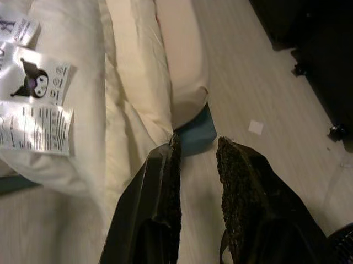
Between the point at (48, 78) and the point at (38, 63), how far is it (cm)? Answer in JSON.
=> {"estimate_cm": 1.8}
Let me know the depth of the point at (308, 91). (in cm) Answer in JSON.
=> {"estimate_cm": 89.8}
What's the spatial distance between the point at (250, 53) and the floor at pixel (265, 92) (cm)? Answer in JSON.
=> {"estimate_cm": 19.9}
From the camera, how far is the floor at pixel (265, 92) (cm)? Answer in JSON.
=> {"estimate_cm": 87.2}
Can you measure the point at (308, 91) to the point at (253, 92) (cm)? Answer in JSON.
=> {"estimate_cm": 23.8}
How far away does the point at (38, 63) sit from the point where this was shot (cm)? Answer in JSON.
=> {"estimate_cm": 21.9}
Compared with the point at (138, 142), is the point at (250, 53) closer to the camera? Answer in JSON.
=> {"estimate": false}
